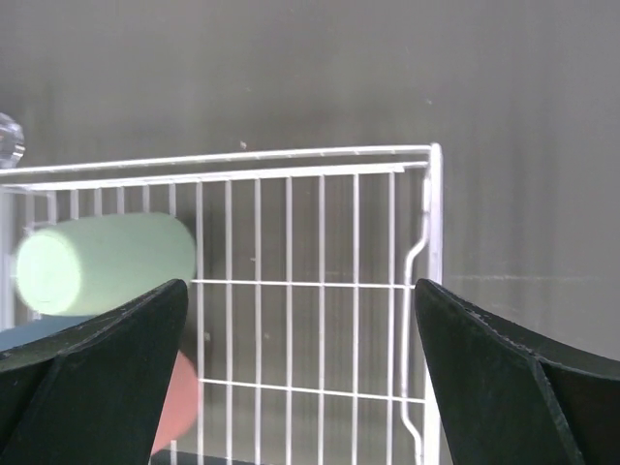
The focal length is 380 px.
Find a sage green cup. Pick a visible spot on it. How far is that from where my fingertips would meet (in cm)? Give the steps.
Where the fingertips would meet: pixel (300, 287), depth: about 14.9 cm
Sage green cup: pixel (82, 266), depth: about 22.1 cm
Forward = object depth - fingertip depth = 22.1 - 14.9 = 7.2 cm
Right of the fingertips: about -13.0 cm
Down from the fingertips: about -0.2 cm
Total distance = sqrt(forward^2 + right^2 + down^2) = sqrt(7.2^2 + (-13.0)^2 + (-0.2)^2) = 14.9 cm
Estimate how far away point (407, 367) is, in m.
0.32
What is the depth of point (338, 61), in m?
0.33
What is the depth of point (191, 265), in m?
0.32
